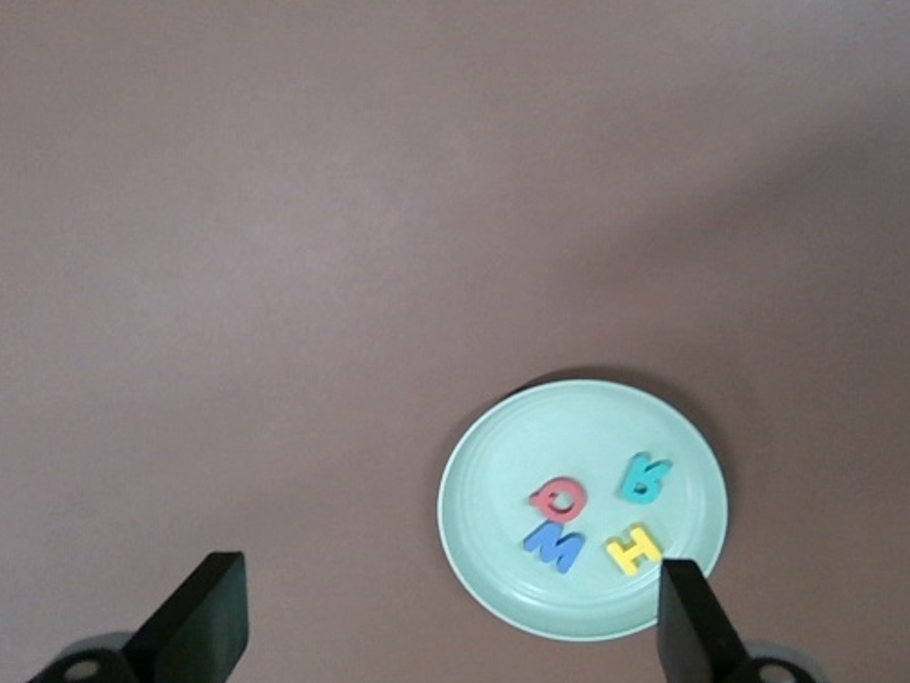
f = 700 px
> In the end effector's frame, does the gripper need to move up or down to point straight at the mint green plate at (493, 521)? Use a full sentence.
To aim directly at the mint green plate at (493, 521), the end effector must shift, in its own frame, down.
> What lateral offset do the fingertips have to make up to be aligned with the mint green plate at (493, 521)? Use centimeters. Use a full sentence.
To be in line with the mint green plate, the fingertips should slide 0.6cm right.
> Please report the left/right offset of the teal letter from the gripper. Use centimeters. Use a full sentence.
The lateral move that lines the hand up with the teal letter is 11.2cm right.
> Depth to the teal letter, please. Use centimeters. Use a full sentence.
The distance from the camera to the teal letter is 49.4cm.
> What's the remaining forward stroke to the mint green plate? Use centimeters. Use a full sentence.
The axial distance from the jaws to the mint green plate is 34.1cm.
